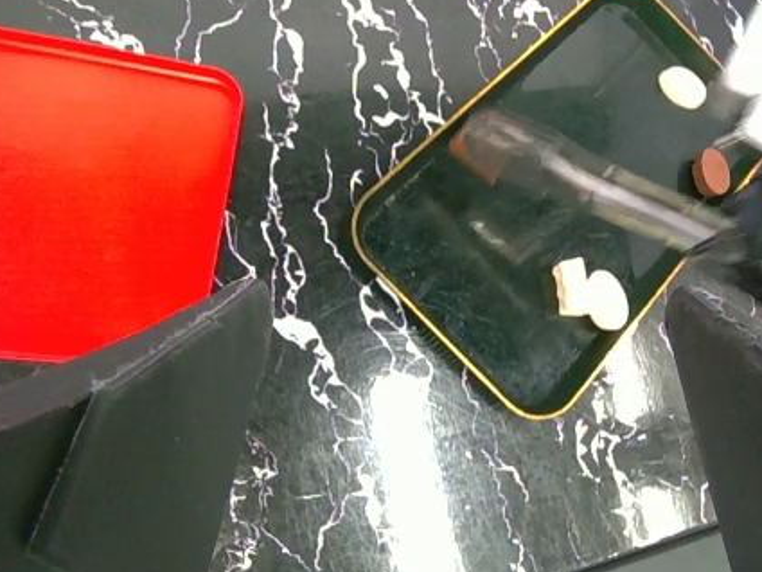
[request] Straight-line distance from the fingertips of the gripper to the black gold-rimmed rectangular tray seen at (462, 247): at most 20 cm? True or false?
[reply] False
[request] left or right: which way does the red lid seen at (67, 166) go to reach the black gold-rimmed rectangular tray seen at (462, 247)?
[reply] Right
